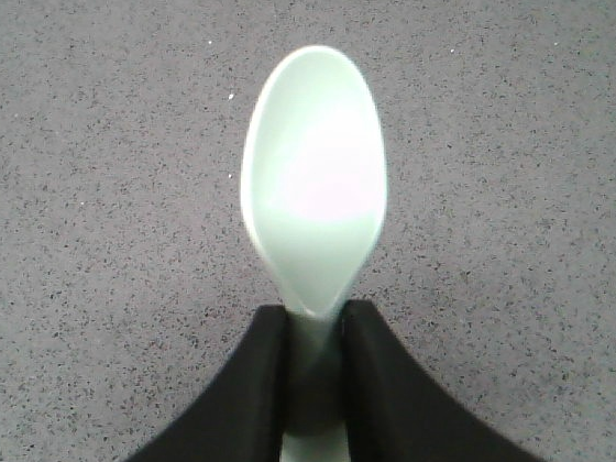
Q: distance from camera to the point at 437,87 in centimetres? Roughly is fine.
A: 46 cm
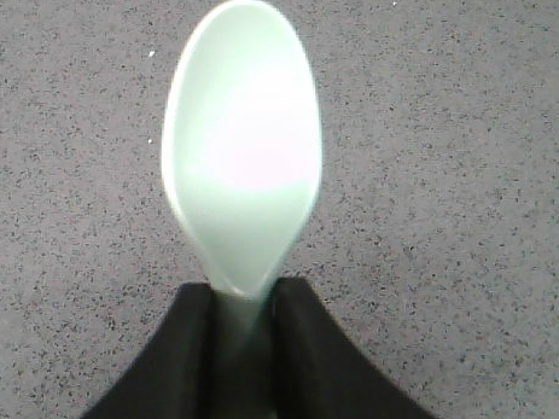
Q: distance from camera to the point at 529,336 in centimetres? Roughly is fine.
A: 38 cm
